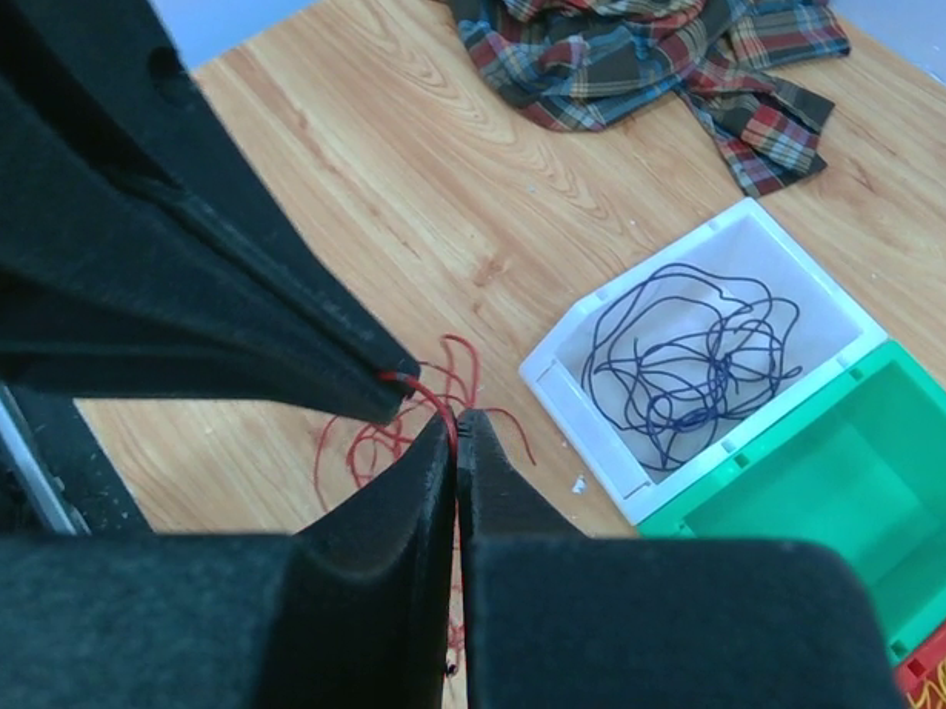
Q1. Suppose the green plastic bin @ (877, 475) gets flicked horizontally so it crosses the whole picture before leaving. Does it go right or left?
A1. Left.

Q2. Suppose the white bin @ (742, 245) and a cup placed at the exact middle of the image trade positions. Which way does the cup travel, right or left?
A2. Right.

